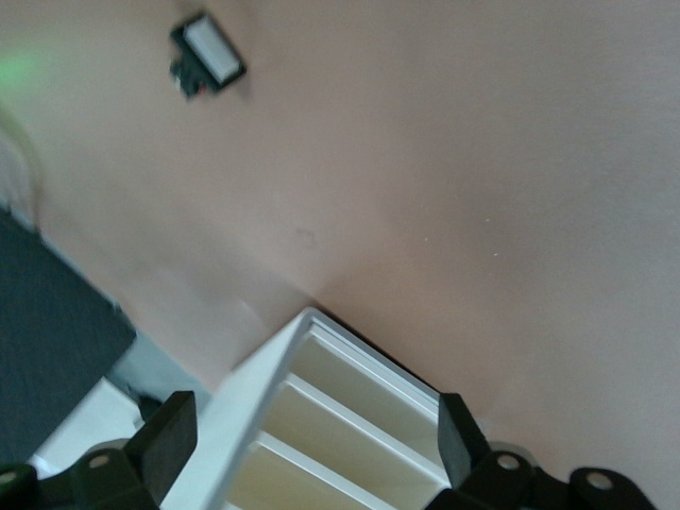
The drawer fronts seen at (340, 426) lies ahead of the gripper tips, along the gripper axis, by 28.5cm.
